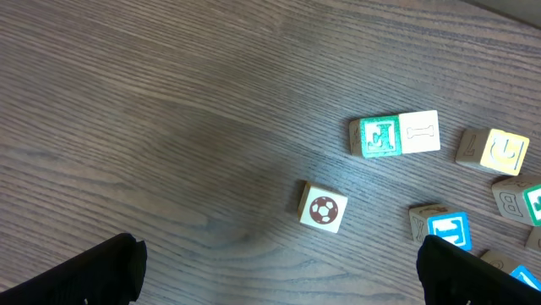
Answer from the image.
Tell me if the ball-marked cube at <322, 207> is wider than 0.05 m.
No
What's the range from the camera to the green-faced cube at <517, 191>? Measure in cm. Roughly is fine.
Estimated at 21 cm.
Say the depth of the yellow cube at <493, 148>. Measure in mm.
About 208 mm.
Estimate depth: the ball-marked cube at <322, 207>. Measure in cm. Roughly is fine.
Somewhere near 21 cm.
